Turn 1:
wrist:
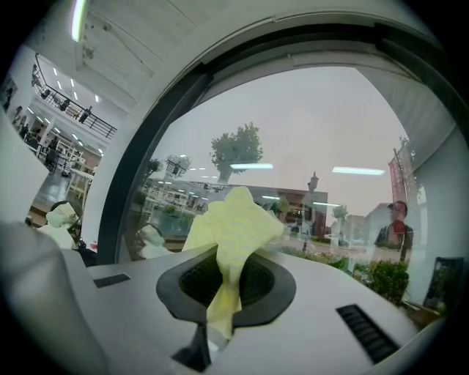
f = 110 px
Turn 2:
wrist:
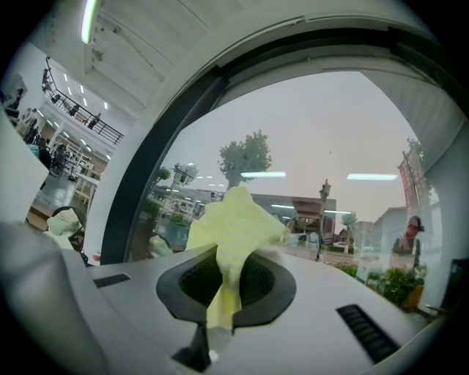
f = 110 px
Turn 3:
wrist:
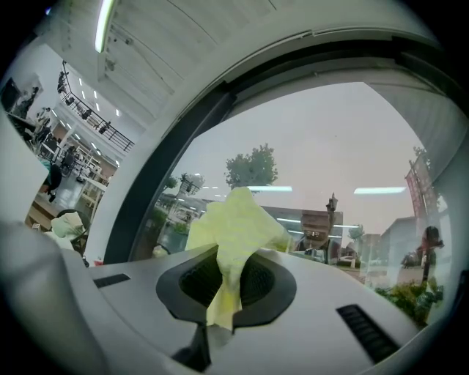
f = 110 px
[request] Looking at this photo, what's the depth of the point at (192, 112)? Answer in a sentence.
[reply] The camera is separated from the point at (192, 112) by 65.7 cm.
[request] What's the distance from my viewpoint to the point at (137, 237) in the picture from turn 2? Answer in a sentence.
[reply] Looking through the camera, the point at (137, 237) in the picture from turn 2 is about 41.5 cm away.
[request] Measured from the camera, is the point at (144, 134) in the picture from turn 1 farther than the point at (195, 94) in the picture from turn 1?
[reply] nope
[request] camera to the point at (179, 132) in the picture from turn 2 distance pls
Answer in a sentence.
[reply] The point at (179, 132) in the picture from turn 2 lies at roughly 59.5 cm from the camera.
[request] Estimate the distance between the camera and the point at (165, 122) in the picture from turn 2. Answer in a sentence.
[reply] The range from the camera to the point at (165, 122) in the picture from turn 2 is 52.4 cm.
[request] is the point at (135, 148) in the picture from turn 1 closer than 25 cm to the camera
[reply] nope
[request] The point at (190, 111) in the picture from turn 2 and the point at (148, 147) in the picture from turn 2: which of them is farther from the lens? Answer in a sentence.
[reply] Of the point at (190, 111) in the picture from turn 2 and the point at (148, 147) in the picture from turn 2, the more distant from the viewpoint is the point at (190, 111) in the picture from turn 2.
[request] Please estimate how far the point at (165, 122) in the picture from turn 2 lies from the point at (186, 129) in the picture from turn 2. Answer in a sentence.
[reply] The estimated distance from the point at (186, 129) in the picture from turn 2 to the point at (165, 122) in the picture from turn 2 is 12.9 cm.
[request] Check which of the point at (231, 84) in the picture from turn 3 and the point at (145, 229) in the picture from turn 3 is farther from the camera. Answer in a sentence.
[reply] As for the point at (231, 84) in the picture from turn 3 and the point at (145, 229) in the picture from turn 3, the farther away is the point at (231, 84) in the picture from turn 3.
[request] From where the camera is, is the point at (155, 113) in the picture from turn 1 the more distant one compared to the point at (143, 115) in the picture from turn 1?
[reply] nope
